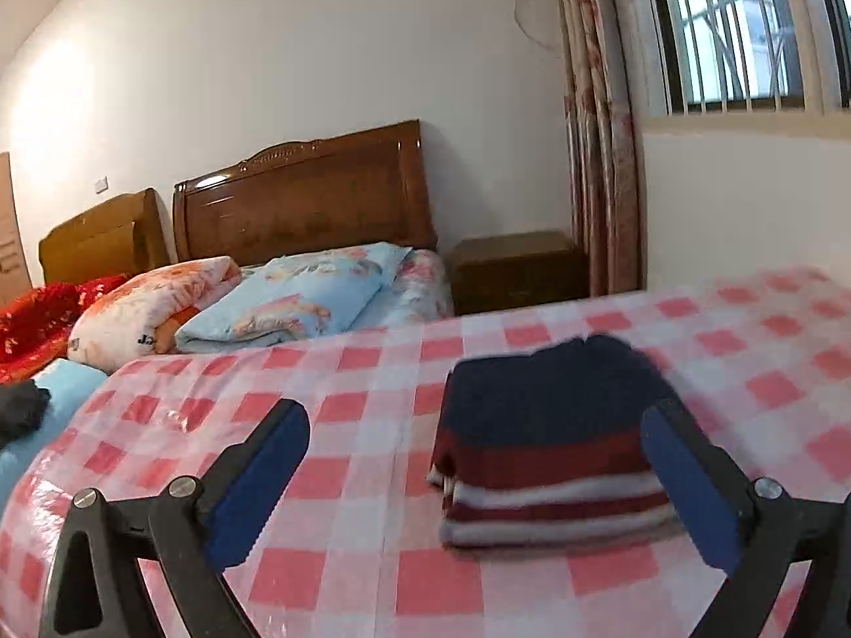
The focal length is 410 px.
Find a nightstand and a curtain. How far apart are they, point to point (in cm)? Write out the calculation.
Nightstand: at (516, 270), depth: about 157.7 cm
Curtain: at (601, 119), depth: about 131.9 cm
Difference across the image: about 61.1 cm
Depth difference = 157.7 - 131.9 = 25.8 cm
Straight-line distance = sqrt(difference across the image^2 + depth difference^2) = sqrt(61.1^2 + 25.8^2) = 66.3 cm
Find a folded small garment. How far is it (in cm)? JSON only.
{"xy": [549, 434], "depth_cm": 26.4}
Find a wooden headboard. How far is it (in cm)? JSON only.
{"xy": [306, 204], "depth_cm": 170.5}
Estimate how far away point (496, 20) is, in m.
1.562
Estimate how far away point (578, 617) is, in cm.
15.8
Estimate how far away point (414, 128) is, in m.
1.665
